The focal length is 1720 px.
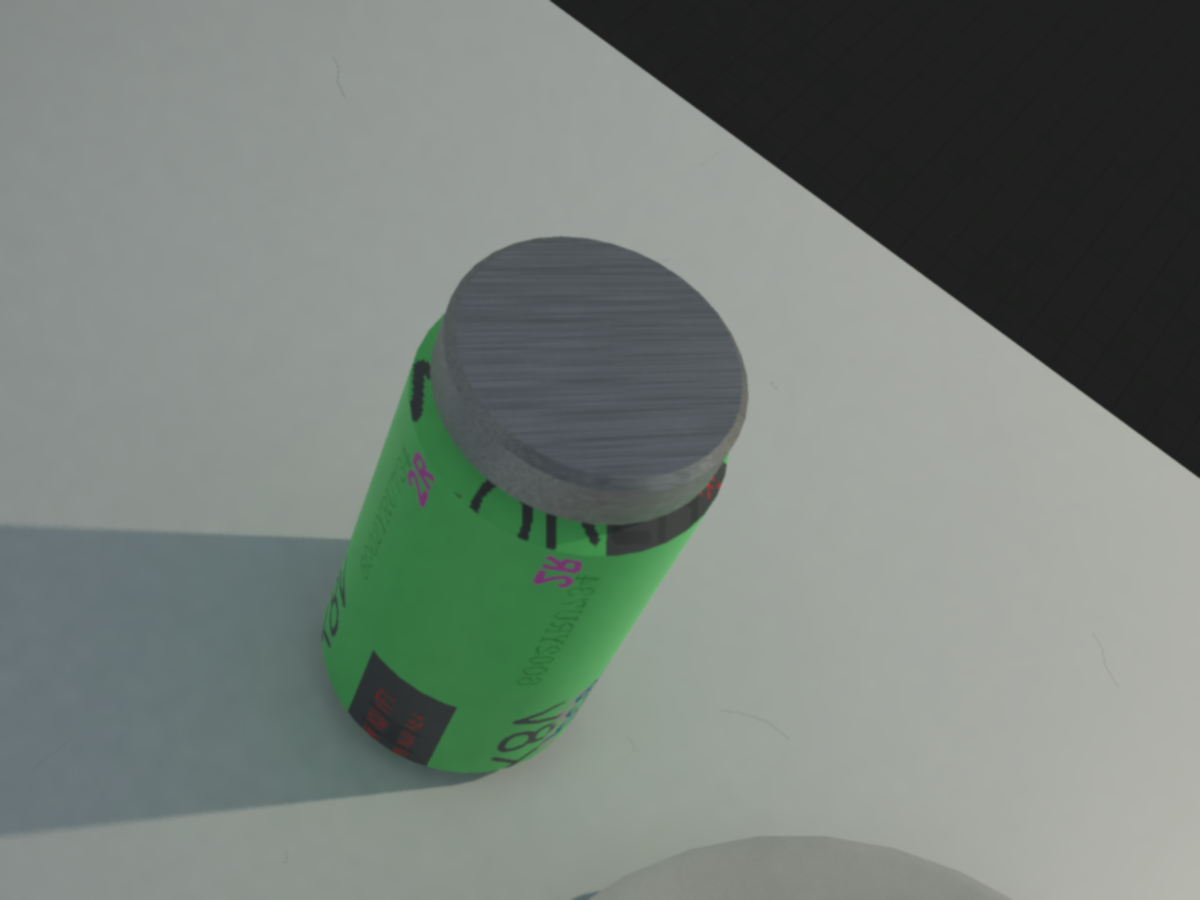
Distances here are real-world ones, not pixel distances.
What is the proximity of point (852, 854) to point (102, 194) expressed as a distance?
26.6 centimetres

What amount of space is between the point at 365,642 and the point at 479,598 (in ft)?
0.160

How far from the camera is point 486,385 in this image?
0.314m

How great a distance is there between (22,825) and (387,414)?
144mm

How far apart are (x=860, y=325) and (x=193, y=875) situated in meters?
0.266

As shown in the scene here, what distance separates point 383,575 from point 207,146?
18.9cm

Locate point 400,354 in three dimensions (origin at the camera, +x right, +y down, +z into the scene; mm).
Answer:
(-55, -26, 473)

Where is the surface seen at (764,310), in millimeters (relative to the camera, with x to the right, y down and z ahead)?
(50, -43, 524)

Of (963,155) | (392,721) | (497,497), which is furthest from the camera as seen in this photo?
(963,155)

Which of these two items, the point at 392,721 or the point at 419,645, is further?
the point at 392,721

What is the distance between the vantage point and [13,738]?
38.0 cm

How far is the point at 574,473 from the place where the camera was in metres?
0.309

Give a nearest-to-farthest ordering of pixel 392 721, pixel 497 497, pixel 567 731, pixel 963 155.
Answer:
pixel 497 497 < pixel 392 721 < pixel 567 731 < pixel 963 155

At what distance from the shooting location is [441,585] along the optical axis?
34.3cm

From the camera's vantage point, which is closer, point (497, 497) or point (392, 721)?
point (497, 497)

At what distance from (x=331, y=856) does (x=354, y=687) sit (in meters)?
0.038

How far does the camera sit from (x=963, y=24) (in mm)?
1955

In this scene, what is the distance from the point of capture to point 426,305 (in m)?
0.485

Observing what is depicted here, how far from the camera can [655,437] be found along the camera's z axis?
31.9cm

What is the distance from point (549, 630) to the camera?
0.347 meters

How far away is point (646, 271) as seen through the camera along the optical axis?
34.2 centimetres

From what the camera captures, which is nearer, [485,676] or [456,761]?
[485,676]

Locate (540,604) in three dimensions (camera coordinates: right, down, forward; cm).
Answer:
(-1.2, 3.0, 33.8)
